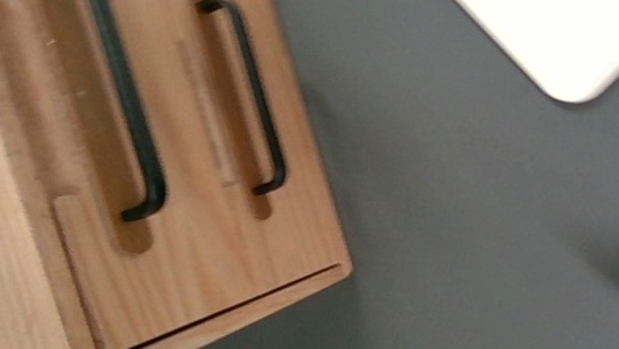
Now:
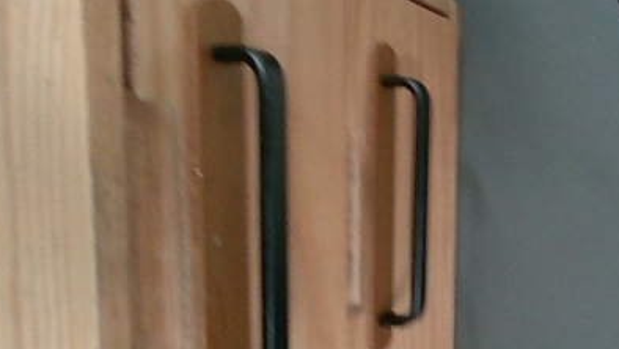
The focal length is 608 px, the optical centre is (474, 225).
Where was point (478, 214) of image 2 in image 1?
[327, 119]
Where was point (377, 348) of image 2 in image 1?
[261, 216]
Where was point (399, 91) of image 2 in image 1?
[216, 13]
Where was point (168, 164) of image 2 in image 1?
[26, 36]
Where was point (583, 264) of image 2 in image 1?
[417, 125]
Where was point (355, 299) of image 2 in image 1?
[228, 176]
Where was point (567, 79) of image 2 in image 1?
out of view
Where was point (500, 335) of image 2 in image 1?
[375, 210]
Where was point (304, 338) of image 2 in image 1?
[184, 190]
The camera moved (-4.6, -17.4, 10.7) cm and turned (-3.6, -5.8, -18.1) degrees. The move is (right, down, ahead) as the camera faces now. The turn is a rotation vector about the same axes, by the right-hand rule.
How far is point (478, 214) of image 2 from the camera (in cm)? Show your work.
In image 1: (327, 119)
Lens distortion: small
Without the rotation = (327, 119) rotated by (3.6, 5.8, 18.1) degrees = (434, 51)
Shift in y = 51 - 214 = -163 px
Pixels from centre = 51 - 225 = -174 px
Depth = (focal length · move down - pixels from centre · move ahead) / shift = (608 · (-17.4) - (-174) · 10.7) / (-163) = (-10579.2 - (-1861.8)) / (-163) = -8717.4 / (-163) = 53.5 cm
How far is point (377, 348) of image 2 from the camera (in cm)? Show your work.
In image 1: (261, 216)
Lens distortion: small
Without the rotation = (261, 216) rotated by (3.6, 5.8, 18.1) degrees = (345, 124)
Shift in y = 124 - 348 = -224 px
Pixels from centre = 124 - 225 = -101 px
Depth = (focal length · move down - pixels from centre · move ahead) / shift = (608 · (-17.4) - (-101) · 10.7) / (-224) = (-10579.2 - (-1080.7)) / (-224) = -9498.5 / (-224) = 42.4 cm
